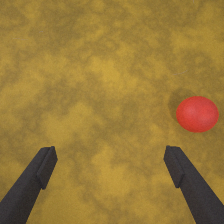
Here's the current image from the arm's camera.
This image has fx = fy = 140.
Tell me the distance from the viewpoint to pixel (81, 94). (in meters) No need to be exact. 0.18 m
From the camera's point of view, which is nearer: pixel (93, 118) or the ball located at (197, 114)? the ball located at (197, 114)
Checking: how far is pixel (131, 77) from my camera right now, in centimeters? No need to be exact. 18 cm
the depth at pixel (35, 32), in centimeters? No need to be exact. 19 cm
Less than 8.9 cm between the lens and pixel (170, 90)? no
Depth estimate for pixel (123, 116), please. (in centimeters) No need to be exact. 17 cm
